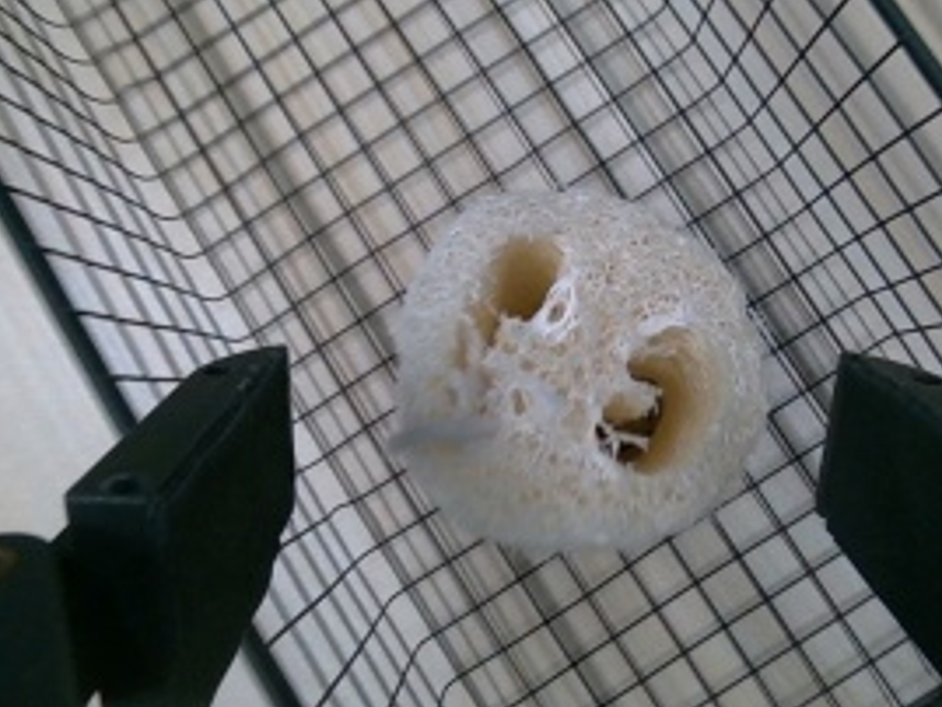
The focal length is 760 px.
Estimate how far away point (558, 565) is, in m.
0.197
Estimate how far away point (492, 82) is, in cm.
20.7
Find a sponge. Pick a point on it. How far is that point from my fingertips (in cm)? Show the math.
Where the fingertips would meet: pixel (542, 379), depth ≈ 11.2 cm
Sponge: pixel (576, 393), depth ≈ 11.8 cm
Forward = object depth - fingertip depth = 11.8 - 11.2 = 0.6 cm
Right of the fingertips ≈ 0.6 cm
Down from the fingertips ≈ 0.3 cm
Distance = sqrt(forward^2 + right^2 + down^2) = sqrt(0.6^2 + 0.6^2 + 0.3^2) = 0.9 cm
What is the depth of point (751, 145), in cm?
20.2
